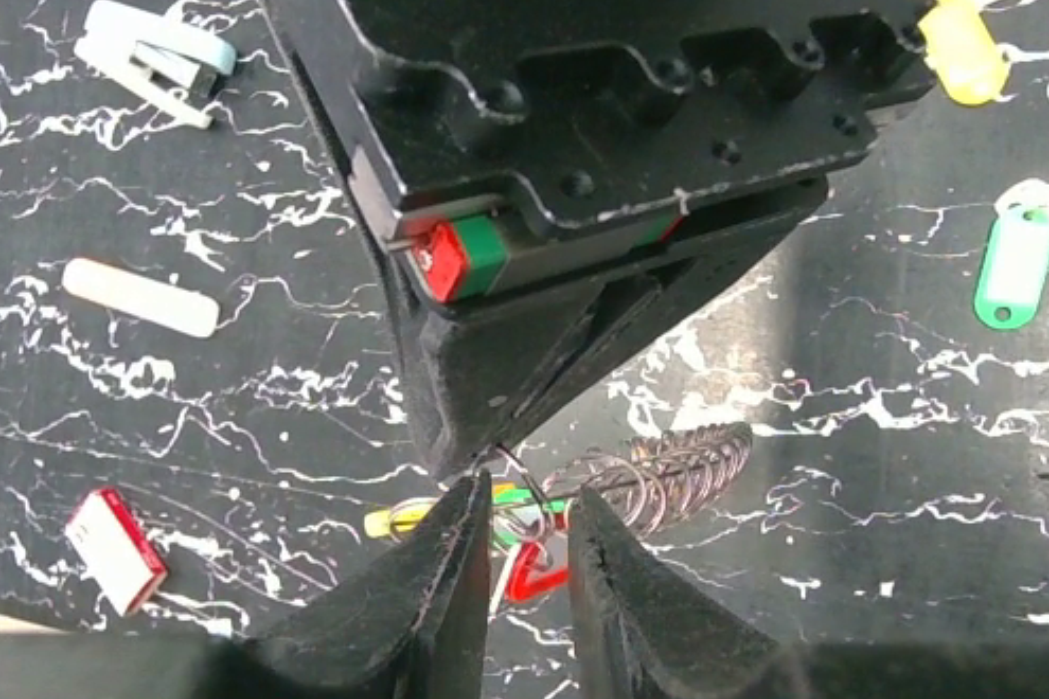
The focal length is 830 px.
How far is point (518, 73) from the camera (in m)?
0.076
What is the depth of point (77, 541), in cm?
51.1
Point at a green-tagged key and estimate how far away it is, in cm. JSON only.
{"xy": [1024, 238], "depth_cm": 32.2}
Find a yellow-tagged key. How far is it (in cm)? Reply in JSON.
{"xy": [967, 60], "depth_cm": 33.3}
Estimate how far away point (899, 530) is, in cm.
34.3
